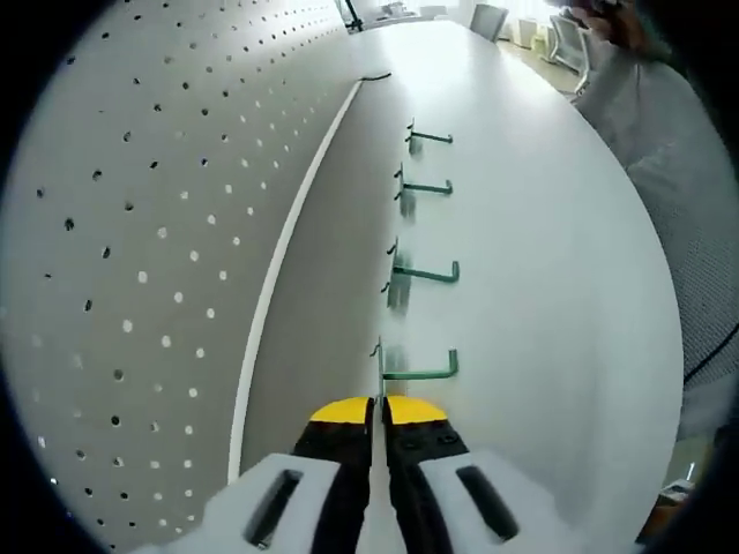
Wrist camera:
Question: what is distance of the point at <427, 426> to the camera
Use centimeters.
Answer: Approximately 7.6 centimeters.

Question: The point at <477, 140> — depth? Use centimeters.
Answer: Approximately 19.5 centimeters.

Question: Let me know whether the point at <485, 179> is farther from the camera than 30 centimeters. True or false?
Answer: False.

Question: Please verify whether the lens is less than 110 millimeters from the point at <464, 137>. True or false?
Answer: False.

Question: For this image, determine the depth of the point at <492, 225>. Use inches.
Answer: Approximately 6.0 inches.

